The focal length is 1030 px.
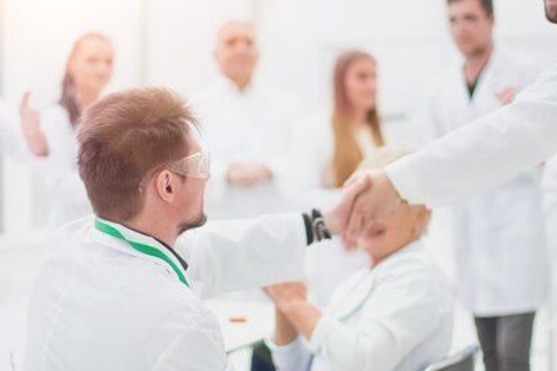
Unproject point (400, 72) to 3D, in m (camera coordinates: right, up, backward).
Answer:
(0.63, 0.58, -5.33)

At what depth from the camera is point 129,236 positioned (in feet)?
4.99

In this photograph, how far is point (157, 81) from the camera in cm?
467

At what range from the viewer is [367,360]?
205 centimetres

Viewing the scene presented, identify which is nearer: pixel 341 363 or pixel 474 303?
pixel 341 363

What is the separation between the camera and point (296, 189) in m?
3.91

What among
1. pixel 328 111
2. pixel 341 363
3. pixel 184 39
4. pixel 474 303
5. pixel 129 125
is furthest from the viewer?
pixel 184 39

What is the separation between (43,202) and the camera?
398cm

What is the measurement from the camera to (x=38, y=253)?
3995 millimetres

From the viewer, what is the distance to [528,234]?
11.2 ft

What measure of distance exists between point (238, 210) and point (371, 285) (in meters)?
1.71

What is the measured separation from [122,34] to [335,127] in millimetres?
1109

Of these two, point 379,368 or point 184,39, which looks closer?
point 379,368

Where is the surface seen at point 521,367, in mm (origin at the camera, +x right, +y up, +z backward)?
(784, -587, -3323)

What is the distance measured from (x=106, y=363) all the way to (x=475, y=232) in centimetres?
226

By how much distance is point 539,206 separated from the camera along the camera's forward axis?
11.3 feet

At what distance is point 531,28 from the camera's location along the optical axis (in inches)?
205

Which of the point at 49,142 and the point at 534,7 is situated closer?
the point at 49,142

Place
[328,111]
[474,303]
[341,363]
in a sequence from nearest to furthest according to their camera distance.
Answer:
[341,363] < [474,303] < [328,111]

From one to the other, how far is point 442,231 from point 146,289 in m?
4.12

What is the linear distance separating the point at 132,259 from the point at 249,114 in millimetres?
2614

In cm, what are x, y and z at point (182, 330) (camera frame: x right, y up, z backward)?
(-13, -20, -140)

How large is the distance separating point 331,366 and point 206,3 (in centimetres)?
327
